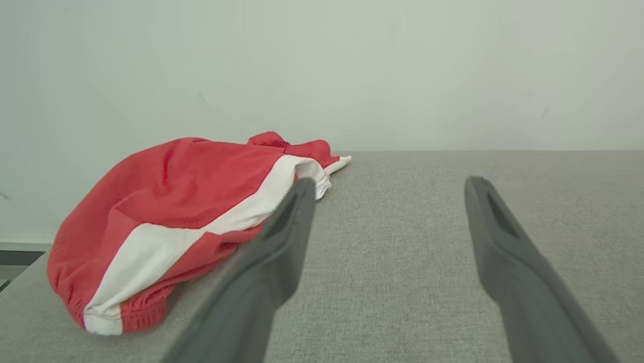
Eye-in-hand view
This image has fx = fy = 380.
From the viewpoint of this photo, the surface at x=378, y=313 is 9.6 inches away.
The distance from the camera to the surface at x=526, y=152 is 17.6 inches.
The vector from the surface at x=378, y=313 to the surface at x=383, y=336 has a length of 0.7 inches.
